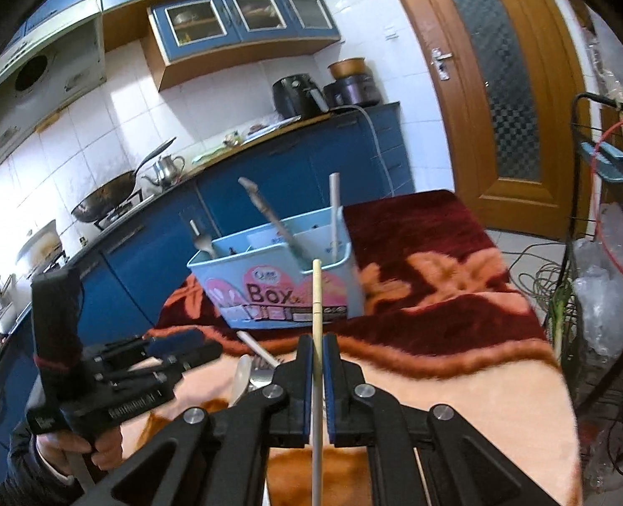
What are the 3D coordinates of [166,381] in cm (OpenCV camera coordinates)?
(-9.4, 8.0, 13.0)

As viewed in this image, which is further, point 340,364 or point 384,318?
point 384,318

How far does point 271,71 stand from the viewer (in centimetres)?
130.2

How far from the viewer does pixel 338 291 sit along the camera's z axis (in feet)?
0.844

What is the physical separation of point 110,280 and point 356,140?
119.3cm

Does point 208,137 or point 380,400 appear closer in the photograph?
point 380,400

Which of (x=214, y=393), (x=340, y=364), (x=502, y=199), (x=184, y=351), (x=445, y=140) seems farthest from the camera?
(x=445, y=140)

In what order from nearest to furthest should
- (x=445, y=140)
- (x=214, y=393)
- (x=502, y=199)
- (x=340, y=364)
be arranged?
(x=340, y=364) → (x=214, y=393) → (x=502, y=199) → (x=445, y=140)

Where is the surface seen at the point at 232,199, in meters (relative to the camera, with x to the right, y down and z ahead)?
(-0.273, -0.191, 0.855)

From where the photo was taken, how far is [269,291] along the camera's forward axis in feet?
0.878

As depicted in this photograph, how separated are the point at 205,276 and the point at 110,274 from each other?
1.998 feet

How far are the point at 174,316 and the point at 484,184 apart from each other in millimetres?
1464

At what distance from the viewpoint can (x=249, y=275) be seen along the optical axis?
10.33 inches

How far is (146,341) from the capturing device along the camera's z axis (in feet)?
0.645

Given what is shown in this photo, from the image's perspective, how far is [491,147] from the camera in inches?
38.63

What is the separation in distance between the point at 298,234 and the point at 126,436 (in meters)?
0.352

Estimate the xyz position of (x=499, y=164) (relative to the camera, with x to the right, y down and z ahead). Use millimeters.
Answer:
(956, -485, 1003)

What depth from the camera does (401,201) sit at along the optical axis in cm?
48.4

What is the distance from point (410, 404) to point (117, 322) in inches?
34.63

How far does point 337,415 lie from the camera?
0.218 ft

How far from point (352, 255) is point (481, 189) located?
4.261ft

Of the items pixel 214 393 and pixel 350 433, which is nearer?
pixel 350 433

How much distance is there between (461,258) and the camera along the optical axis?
0.280 meters
